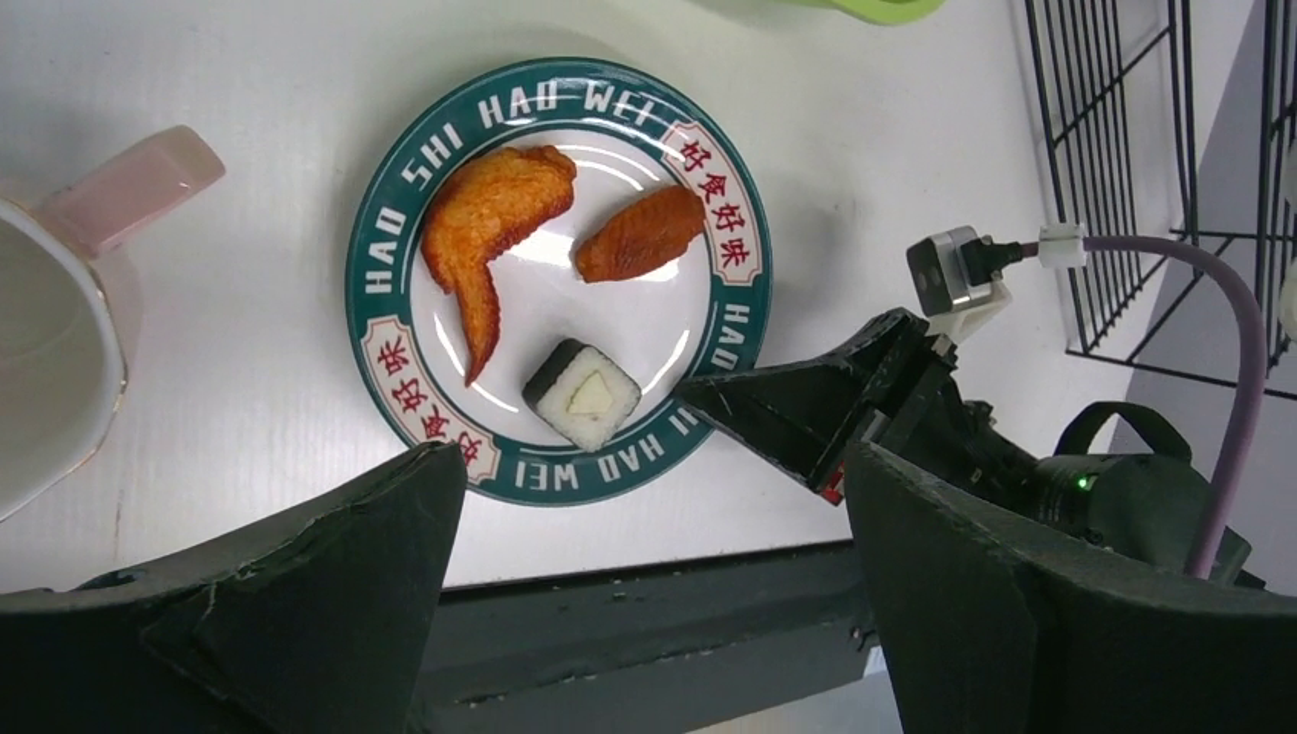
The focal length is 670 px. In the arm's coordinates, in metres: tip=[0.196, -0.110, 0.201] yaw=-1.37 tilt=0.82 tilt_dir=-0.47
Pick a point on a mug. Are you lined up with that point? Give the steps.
Mug: pixel (60, 347)
Going straight down, the gripper lands at: (436, 327)
Error right in the picture ≈ -0.125 m
Error up in the picture ≈ 0.006 m, ignoring height (the point only appears below the landing spot because of the viewpoint)
Picture right, in the arm's axes = (cos(yaw), sin(yaw)) = (cos(-1.37), sin(-1.37)) = (0.199, -0.980)
Picture up, in the arm's axes = (-sin(yaw), cos(yaw)) = (0.980, 0.199)
Move = error right × picture right + error up × picture up = -0.125 × (0.199, -0.980) + 0.006 × (0.980, 0.199) = (-0.019, 0.124) m
Target = tip + move = (0.196, -0.110) + (-0.019, 0.124) = (0.177, 0.014) m
Length of the move = √((-0.019)² + 0.124²) = 0.125 m
Lined up (within 0.02 m)? 0.125 ≥ 0.02, so no
